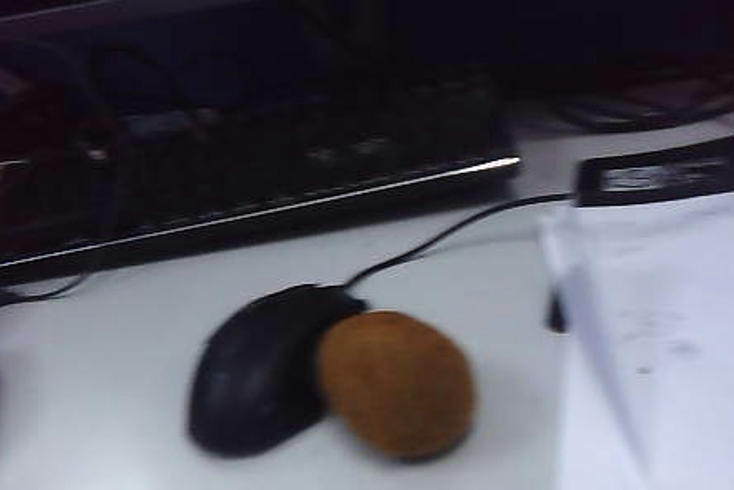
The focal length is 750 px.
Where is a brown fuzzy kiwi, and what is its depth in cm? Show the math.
Pixel: (396, 377)
Edge pixels: (339, 322), (457, 441)
Size in pixels = √((457 − 339)² + (441 − 322)²) = 168 px
True size ≈ 7.1 cm
Depth = focal length × true size ÷ size in pixels = 750 × 7.1 ÷ 168 = 31.7 cm
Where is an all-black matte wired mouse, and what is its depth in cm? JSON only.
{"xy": [256, 394], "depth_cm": 33.1}
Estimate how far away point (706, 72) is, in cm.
59.3
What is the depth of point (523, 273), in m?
0.420
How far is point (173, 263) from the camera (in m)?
0.507
